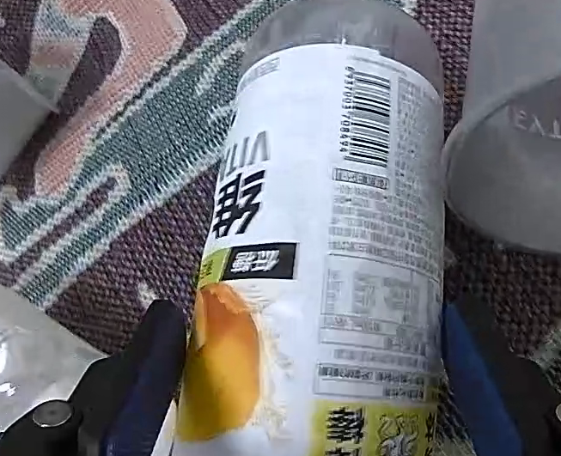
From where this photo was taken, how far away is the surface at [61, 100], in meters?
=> Close to 0.251m.
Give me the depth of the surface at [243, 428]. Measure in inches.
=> It's 3.8in away.
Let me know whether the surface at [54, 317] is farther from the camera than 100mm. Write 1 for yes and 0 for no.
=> 1
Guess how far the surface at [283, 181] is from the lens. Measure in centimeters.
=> It's roughly 11.6cm from the lens.
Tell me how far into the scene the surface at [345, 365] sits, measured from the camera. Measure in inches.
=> It's 3.9in away.
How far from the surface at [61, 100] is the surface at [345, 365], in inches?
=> About 8.5in.
